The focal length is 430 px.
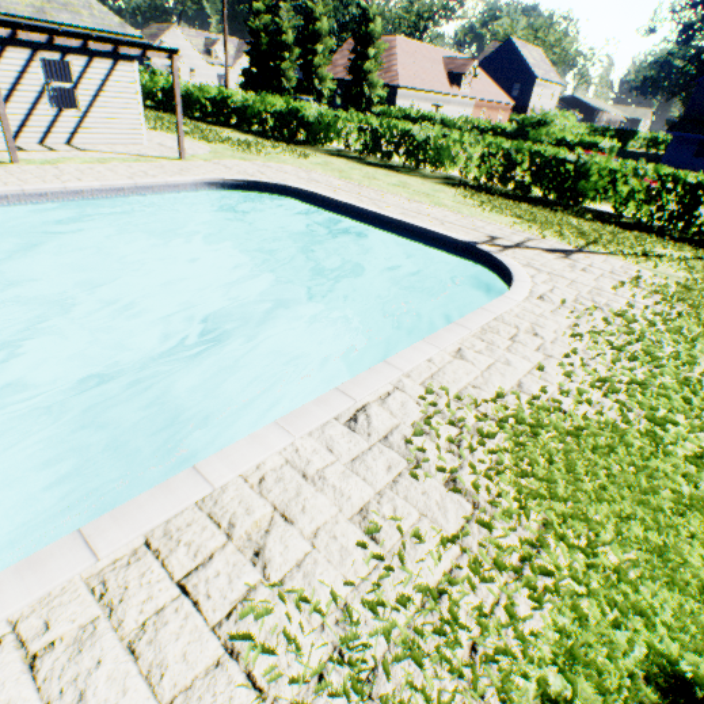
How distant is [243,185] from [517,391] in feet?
37.4

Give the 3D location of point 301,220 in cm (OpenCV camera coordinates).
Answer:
(-157, -416, 1366)

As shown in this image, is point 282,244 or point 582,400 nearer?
point 582,400

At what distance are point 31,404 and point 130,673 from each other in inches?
275

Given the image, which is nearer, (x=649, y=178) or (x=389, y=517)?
(x=389, y=517)

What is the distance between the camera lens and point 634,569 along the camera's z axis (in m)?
3.16

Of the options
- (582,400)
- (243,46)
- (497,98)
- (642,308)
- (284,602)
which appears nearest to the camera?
(284,602)

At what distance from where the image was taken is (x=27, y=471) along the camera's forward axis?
649 centimetres

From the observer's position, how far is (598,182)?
14356 mm

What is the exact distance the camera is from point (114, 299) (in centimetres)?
1170

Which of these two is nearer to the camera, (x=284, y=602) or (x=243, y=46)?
(x=284, y=602)

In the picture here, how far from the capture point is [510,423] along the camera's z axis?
4459 mm

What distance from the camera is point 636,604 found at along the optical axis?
289cm

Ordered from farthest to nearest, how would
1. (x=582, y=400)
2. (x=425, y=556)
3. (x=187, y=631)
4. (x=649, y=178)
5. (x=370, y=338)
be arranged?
(x=649, y=178) > (x=370, y=338) > (x=582, y=400) > (x=425, y=556) > (x=187, y=631)

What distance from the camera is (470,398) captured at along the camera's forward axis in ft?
15.8

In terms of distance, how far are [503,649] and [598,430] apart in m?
2.62

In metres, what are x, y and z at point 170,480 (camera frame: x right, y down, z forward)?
(-1.40, 0.99, 3.41)

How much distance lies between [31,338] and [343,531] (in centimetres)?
943

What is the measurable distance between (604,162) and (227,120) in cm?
2113

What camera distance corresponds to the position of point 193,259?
13763 mm

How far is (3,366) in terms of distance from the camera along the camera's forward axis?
28.0 feet

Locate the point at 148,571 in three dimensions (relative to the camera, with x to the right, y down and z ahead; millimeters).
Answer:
(-1303, 1407, 2837)

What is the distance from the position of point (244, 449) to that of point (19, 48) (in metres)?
16.5
